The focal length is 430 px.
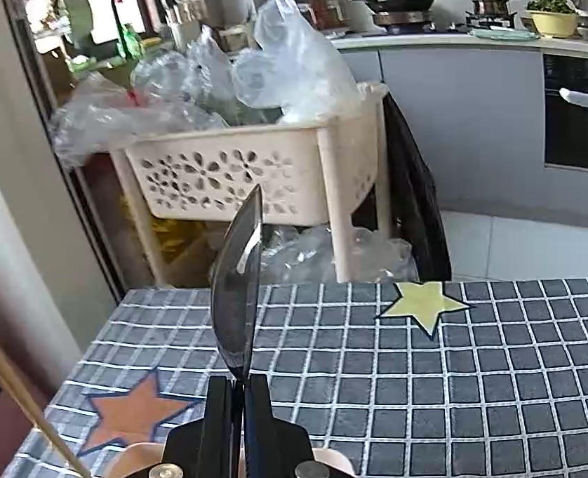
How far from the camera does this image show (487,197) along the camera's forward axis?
1.717 meters

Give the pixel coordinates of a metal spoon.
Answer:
(238, 286)

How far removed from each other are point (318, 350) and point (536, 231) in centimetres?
148.9

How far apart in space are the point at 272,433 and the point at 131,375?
46.6 cm

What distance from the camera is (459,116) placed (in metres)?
1.607

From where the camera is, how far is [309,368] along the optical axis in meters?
0.466

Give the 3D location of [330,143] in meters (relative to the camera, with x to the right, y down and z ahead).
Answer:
(0.045, -0.112, 0.500)

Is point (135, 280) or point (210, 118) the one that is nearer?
point (210, 118)

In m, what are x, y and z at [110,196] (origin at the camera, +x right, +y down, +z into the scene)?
(-0.352, -0.087, 0.781)

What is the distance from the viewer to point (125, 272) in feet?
2.715

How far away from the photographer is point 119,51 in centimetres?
153.7

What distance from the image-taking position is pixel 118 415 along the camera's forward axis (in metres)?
0.433

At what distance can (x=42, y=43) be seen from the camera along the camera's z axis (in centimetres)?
104.9

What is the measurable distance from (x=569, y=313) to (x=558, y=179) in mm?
1345

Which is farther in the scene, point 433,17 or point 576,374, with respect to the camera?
point 433,17

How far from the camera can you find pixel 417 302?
538mm

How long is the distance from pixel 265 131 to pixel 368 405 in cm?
33.5

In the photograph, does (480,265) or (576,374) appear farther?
(480,265)
